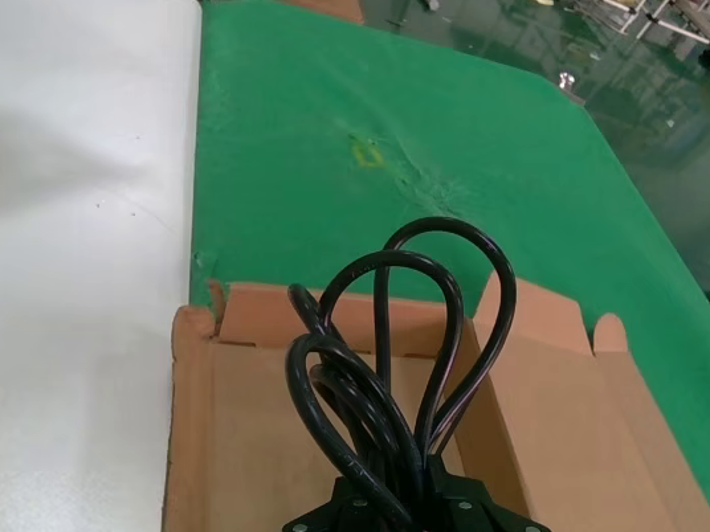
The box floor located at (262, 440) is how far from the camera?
32.7 centimetres
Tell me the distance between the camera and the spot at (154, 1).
61.2 centimetres
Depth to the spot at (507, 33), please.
331.4 centimetres
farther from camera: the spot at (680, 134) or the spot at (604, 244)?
the spot at (680, 134)
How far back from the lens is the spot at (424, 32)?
295.4 centimetres
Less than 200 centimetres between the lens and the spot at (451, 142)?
yes
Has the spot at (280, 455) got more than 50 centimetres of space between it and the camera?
no
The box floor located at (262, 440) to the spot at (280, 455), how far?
1.5 centimetres
